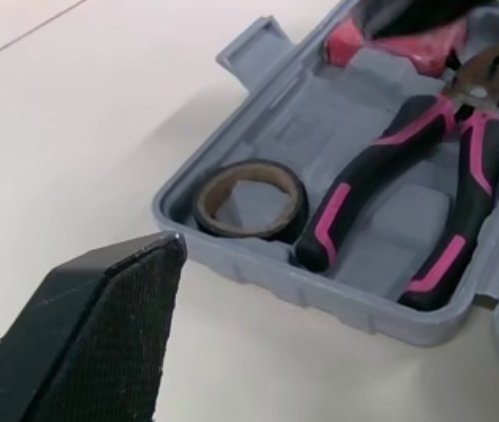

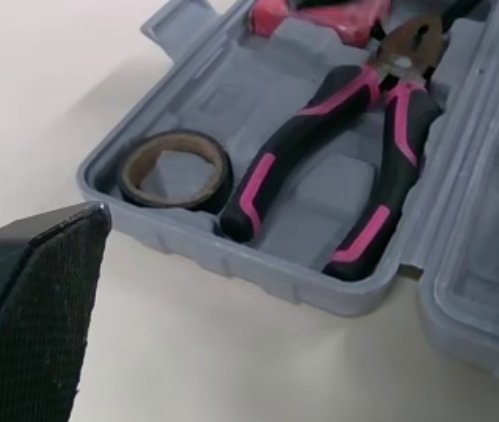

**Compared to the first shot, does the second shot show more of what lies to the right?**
yes

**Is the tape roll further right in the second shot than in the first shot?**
no

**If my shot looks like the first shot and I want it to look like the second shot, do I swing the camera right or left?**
right

